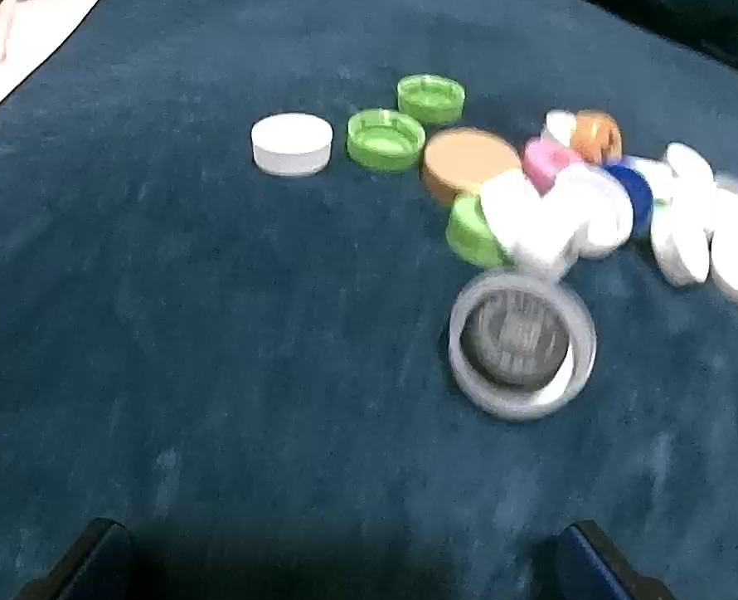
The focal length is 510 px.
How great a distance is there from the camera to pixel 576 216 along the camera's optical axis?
0.532ft

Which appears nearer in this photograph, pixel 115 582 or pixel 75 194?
pixel 115 582

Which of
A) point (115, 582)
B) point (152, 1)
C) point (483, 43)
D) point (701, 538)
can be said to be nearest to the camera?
point (115, 582)

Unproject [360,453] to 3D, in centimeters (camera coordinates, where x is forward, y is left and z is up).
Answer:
(12.1, 0.2, -3.7)

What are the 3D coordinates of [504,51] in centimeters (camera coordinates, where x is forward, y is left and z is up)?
(28.5, -8.4, 15.7)

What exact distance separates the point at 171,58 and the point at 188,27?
49 millimetres

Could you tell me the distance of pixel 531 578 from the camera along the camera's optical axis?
103 mm

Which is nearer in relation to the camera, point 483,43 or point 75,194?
point 75,194

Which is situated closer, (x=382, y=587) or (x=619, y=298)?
(x=382, y=587)

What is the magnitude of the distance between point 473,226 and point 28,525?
15.5cm

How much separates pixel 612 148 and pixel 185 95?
19.9cm

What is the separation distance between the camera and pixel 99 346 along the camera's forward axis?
0.441 ft

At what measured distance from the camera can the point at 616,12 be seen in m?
0.411

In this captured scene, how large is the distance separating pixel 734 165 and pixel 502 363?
242 millimetres

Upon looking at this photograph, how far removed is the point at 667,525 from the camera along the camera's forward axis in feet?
0.368

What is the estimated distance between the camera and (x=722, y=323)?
16.1 cm

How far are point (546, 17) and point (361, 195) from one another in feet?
0.971

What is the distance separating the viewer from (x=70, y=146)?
200mm

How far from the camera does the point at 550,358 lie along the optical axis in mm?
137

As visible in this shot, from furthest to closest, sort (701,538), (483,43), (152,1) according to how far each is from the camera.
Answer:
1. (152,1)
2. (483,43)
3. (701,538)

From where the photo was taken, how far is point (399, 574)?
0.337 ft

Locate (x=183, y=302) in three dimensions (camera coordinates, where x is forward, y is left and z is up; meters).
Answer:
(0.146, 0.055, 0.000)

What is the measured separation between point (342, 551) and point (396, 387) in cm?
4.6
